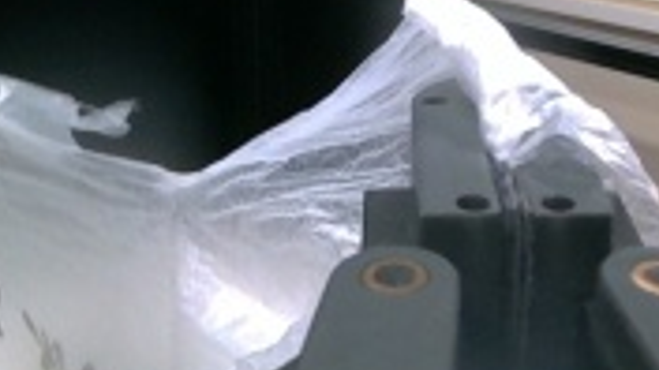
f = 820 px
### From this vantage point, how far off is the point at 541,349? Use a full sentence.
From where the picture was taken, the point at 541,349 is about 8.5 centimeters away.

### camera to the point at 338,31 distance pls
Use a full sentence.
The distance from the camera to the point at 338,31 is 166.6 centimeters.

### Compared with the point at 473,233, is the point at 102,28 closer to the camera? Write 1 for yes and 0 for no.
0

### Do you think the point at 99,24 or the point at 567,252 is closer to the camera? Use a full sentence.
Depth-wise, of the point at 99,24 and the point at 567,252, the nearer is the point at 567,252.

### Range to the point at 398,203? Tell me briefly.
The depth of the point at 398,203 is 9.5 centimeters.

